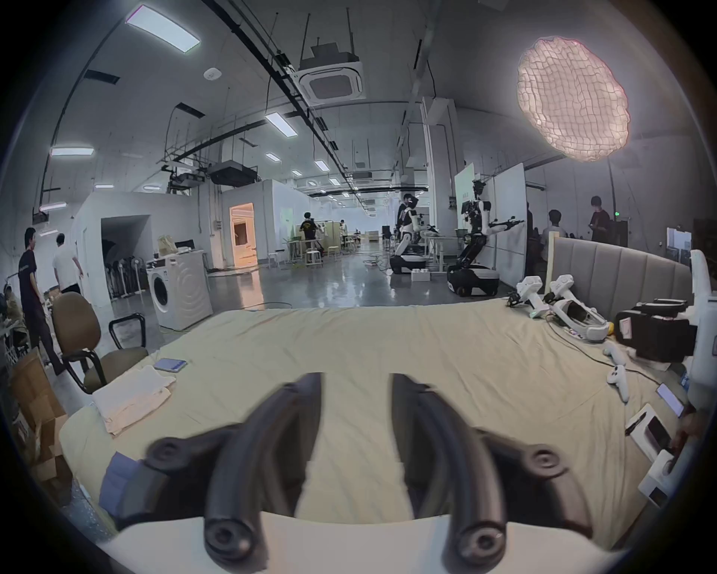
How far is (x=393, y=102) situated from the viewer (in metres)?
4.38

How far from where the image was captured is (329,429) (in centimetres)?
35.3

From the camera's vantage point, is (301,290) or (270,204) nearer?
(301,290)

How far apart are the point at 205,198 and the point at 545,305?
318.91 inches

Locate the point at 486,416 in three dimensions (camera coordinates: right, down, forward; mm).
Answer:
(263, 265, 332)

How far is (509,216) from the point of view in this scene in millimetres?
2421

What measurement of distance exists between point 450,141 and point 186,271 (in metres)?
6.60

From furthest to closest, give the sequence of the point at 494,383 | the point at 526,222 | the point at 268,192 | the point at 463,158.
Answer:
the point at 268,192, the point at 463,158, the point at 526,222, the point at 494,383

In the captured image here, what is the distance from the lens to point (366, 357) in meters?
0.60

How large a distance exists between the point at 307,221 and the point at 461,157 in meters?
4.93

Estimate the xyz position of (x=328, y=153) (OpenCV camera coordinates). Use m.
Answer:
(-0.957, -4.148, 5.649)

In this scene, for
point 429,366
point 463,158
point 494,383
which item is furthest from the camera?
point 463,158

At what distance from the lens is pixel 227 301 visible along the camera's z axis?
10.005 ft

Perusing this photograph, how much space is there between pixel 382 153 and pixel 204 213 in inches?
256.45

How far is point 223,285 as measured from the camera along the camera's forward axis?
4198 millimetres

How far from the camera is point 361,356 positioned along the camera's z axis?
1.995 feet

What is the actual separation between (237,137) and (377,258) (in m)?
5.69

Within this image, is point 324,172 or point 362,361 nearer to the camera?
point 362,361

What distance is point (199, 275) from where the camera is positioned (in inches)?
80.29

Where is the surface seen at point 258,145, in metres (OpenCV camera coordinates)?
(-3.245, -4.587, 5.344)

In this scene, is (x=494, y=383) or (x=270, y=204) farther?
(x=270, y=204)

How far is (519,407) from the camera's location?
0.33 meters

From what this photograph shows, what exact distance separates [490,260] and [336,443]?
3837 millimetres
